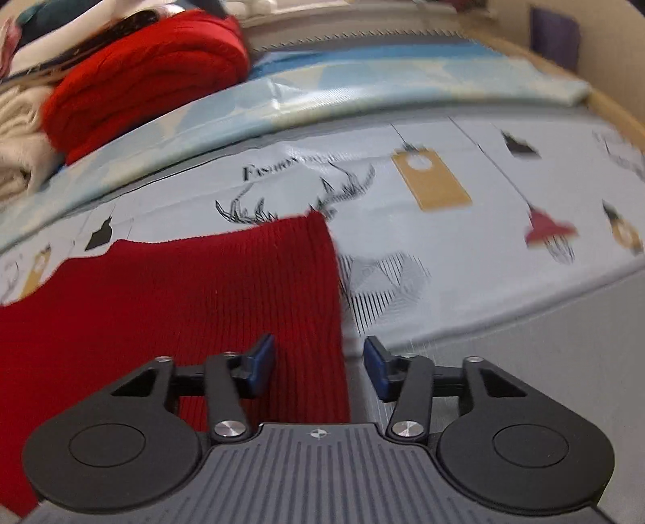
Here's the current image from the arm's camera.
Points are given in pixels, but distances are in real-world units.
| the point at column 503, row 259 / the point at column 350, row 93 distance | 0.389 metres |
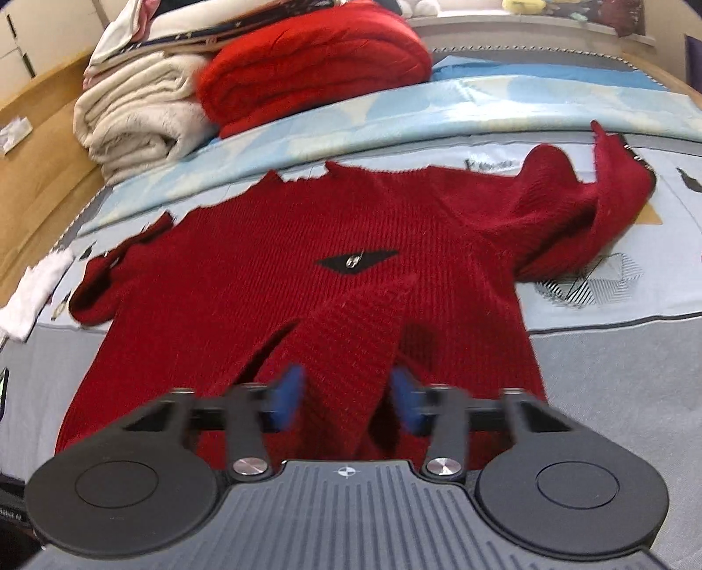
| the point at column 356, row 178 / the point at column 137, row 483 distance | 0.412 metres |
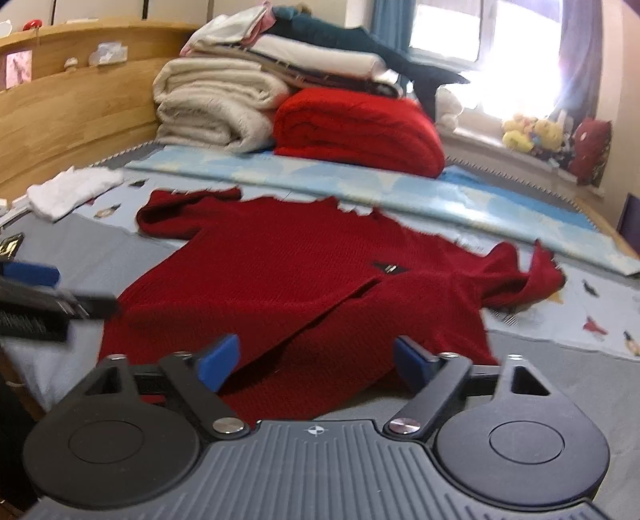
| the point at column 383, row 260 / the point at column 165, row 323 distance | 0.350 metres |
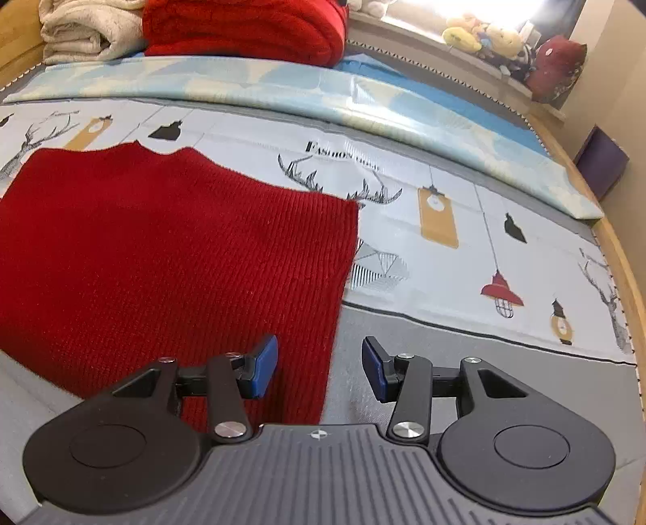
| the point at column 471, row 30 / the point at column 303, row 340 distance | 1.378 metres |
